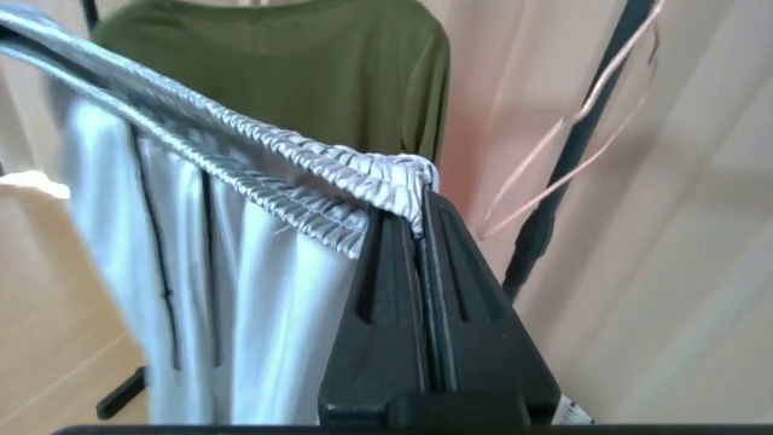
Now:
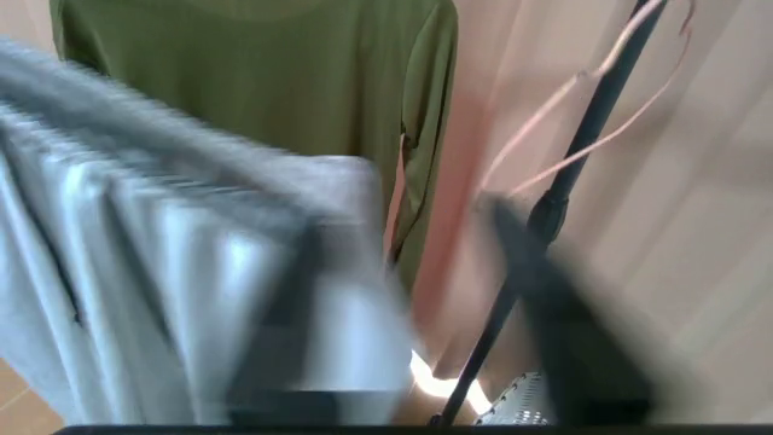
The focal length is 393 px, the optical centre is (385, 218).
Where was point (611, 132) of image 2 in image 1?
[600, 155]
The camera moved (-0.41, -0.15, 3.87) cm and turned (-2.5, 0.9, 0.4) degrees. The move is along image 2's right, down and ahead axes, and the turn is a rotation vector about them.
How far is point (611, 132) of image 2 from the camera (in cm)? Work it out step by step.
In image 1: (600, 155)
Lens distortion: small
Without the rotation = (600, 155) rotated by (2.5, -0.9, -0.4) degrees = (593, 136)
Shift in x = 593 − 611 = -18 px
Pixels from centre = 593 − 385 = 208 px
Depth = (focal length × move right − pixels from centre × move ahead) ÷ shift = (393 × (-0.41) − 208 × 3.87) ÷ (-18) = (-161.13 − 804.96) ÷ (-18) = -966.09 ÷ (-18) = 53.7 cm
